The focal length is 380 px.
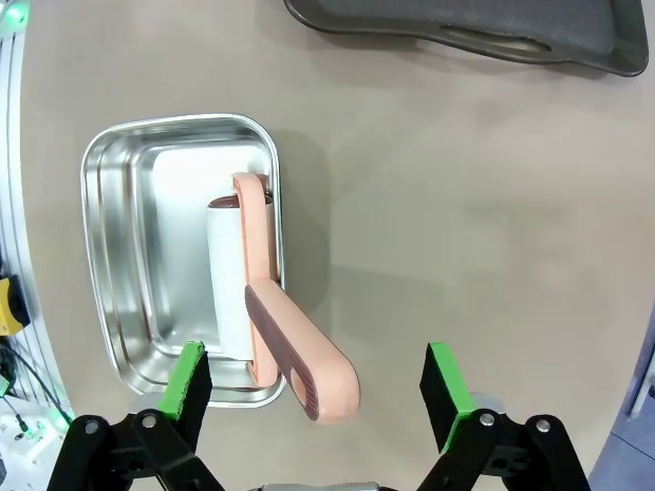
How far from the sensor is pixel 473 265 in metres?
0.27

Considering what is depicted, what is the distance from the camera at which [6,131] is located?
1.251 feet

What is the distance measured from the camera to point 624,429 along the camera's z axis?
1229 mm

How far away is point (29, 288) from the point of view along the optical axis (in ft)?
1.43

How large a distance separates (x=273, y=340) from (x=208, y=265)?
0.13 metres

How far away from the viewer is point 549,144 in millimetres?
248

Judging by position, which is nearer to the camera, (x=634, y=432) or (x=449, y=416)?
(x=449, y=416)

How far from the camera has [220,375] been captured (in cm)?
26.1

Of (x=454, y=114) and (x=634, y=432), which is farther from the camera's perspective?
(x=634, y=432)

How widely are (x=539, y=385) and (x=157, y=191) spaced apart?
0.36 meters

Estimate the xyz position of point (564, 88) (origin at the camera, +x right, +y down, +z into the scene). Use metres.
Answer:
(0.181, -0.121, 0.237)

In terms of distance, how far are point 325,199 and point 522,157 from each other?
5.78 inches

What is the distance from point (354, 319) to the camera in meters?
0.28

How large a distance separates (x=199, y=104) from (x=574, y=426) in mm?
450

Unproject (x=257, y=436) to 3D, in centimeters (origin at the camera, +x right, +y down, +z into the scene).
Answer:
(-6.2, 16.9, 30.8)

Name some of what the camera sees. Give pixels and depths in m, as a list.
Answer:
- pan (125, 258): 0.253 m

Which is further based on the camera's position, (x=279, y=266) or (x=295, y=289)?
(x=295, y=289)

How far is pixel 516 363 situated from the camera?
0.29 meters
